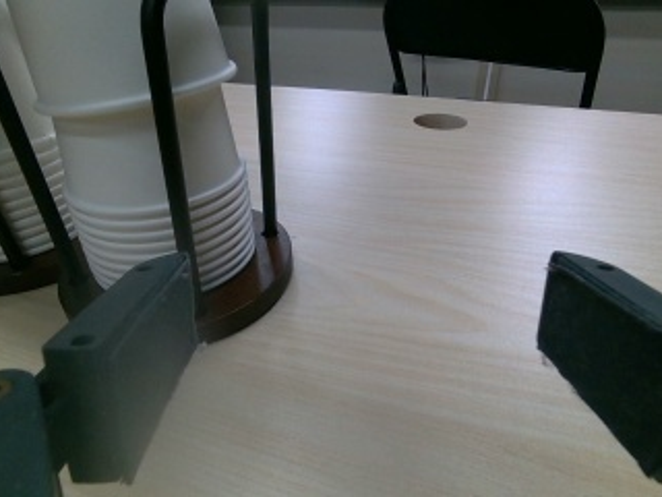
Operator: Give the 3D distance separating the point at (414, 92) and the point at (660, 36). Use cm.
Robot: 67.4 cm
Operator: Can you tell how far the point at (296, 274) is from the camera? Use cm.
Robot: 22.3 cm
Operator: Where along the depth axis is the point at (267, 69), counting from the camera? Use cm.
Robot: 19.3 cm
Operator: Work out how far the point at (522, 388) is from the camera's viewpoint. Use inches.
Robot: 6.4 in
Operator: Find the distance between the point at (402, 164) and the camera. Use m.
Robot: 0.335 m
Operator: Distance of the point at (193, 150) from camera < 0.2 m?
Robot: yep
